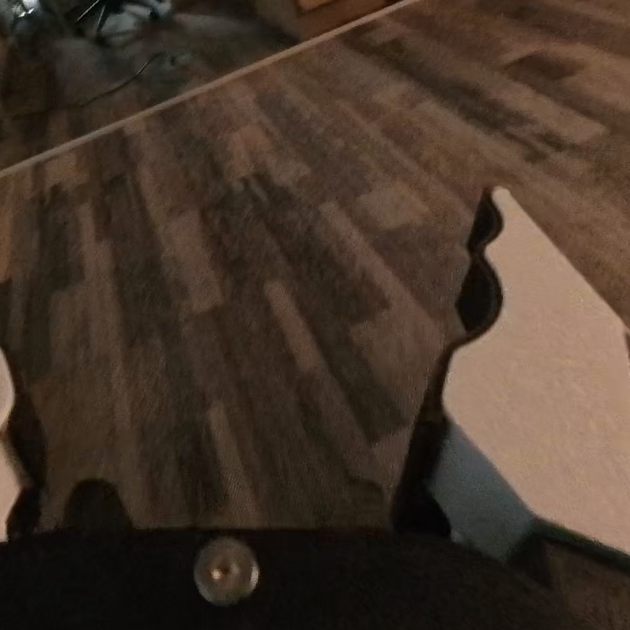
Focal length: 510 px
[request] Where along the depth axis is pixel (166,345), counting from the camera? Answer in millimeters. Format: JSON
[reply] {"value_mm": 1321}
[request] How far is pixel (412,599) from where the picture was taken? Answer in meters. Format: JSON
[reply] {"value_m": 0.056}
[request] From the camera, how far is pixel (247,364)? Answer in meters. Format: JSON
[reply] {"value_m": 1.252}
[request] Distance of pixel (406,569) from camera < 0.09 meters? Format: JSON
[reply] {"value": true}
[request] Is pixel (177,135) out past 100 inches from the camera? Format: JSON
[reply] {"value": false}
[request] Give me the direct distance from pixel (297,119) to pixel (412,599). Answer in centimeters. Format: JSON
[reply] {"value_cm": 198.1}
